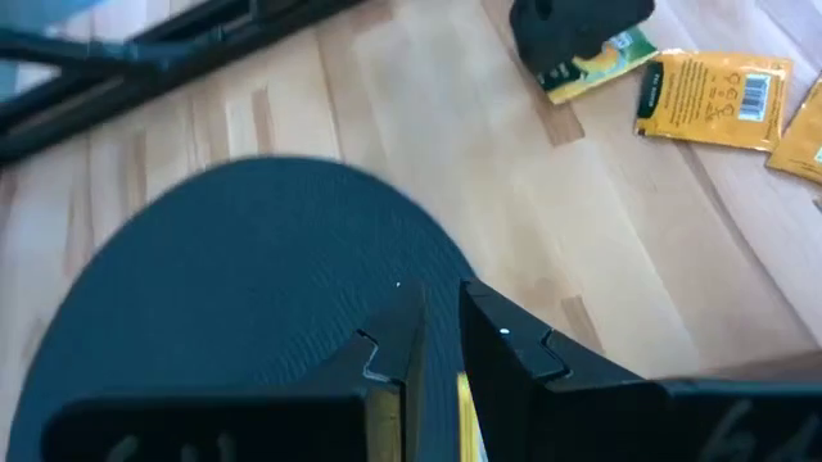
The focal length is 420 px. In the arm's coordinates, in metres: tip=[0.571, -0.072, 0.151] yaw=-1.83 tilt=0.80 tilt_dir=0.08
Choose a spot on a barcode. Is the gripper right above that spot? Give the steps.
Barcode: pixel (758, 81)
Spot straight below the gripper: (511, 352)
Error right in the picture: about 0.159 m
Error up in the picture: about 0.151 m
Picture right, in the arm's axes = (cos(yaw), sin(yaw)) = (cos(-1.83), sin(-1.83)) = (-0.256, -0.967)
Picture up, in the arm's axes = (-sin(yaw), cos(yaw)) = (0.967, -0.256)
Move = error right * picture right + error up * picture up = 0.159 * (-0.256, -0.967) + 0.151 * (0.967, -0.256) = (0.105, -0.192) m
Goal = tip + move = (0.571, -0.072) + (0.105, -0.192) = (0.676, -0.264) m
Distance to move = sqrt(0.105^2 + (-0.192)^2) = 0.219 m
Lined up (within 0.02 m)? 0.219 >= 0.02, so no
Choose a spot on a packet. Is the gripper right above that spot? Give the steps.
Packet: pixel (712, 100)
Spot straight below the gripper: (511, 352)
Error right in the picture: about 0.134 m
Error up in the picture: about 0.143 m
Picture right, in the arm's axes = (cos(yaw), sin(yaw)) = (cos(-1.83), sin(-1.83)) = (-0.256, -0.967)
Picture up, in the arm's axes = (-sin(yaw), cos(yaw)) = (0.967, -0.256)
Move = error right * picture right + error up * picture up = 0.134 * (-0.256, -0.967) + 0.143 * (0.967, -0.256) = (0.104, -0.166) m
Goal = tip + move = (0.571, -0.072) + (0.104, -0.166) = (0.675, -0.238) m
Distance to move = sqrt(0.104^2 + (-0.166)^2) = 0.196 m
Lined up (within 0.02 m)? 0.196 >= 0.02, so no
